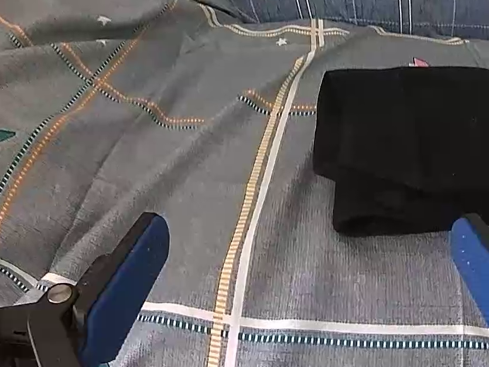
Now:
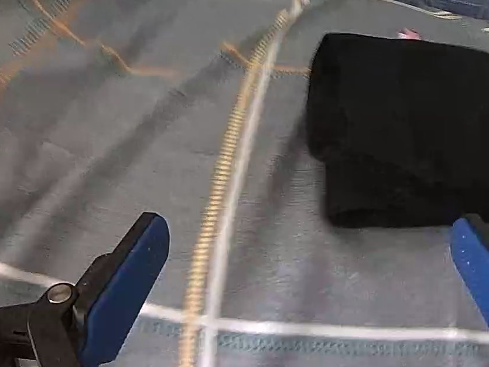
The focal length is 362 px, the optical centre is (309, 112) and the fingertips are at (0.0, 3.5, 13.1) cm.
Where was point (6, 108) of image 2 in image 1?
[59, 151]
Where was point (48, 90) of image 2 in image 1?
[96, 136]
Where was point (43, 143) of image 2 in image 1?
[93, 179]
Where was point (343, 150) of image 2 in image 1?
[347, 170]
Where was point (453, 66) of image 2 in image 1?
[453, 85]
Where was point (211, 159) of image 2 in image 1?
[238, 187]
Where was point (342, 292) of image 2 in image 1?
[352, 293]
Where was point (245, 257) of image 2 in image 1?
[266, 265]
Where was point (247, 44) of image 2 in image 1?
[269, 90]
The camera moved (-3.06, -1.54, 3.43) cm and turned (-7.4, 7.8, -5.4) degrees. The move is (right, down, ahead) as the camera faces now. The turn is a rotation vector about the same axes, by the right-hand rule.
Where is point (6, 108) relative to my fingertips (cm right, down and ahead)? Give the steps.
In image 1: (59, 151)
Lens distortion: too large to triangulate
Depth by eye: about 17.7 cm
Right of the camera: about -20.2 cm
Down from the camera: about -0.2 cm
From the fingertips = (right, down, depth) - fingertips = (-20.2, -0.2, 17.7) - (0.0, 3.5, 13.1) = (-20.2, -3.7, 4.6) cm
Is that point where the fingertips would close? no
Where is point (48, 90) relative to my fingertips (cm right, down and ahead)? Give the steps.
In image 1: (96, 136)
Lens distortion: too large to triangulate
Depth by eye: about 21.4 cm
Right of the camera: about -19.2 cm
Down from the camera: about -1.6 cm
From the fingertips = (right, down, depth) - fingertips = (-19.2, -1.6, 21.4) - (0.0, 3.5, 13.1) = (-19.2, -5.1, 8.3) cm
Is that point where the fingertips would close? no
